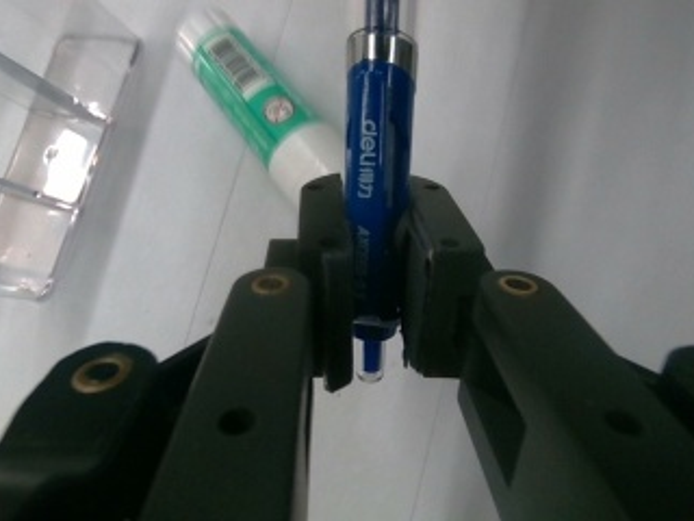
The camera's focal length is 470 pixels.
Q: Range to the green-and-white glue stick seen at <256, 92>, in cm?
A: 15.3cm
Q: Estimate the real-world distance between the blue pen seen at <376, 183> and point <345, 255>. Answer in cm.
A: 1.8cm
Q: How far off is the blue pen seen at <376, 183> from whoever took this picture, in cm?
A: 9.4cm
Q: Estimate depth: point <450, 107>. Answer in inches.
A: 6.2in
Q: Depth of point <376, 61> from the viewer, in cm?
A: 8.7cm
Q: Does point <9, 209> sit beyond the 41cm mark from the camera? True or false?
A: false
